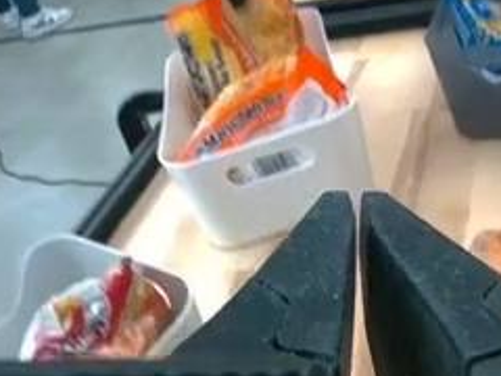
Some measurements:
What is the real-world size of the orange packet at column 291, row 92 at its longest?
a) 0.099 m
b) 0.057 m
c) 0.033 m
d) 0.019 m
a) 0.099 m
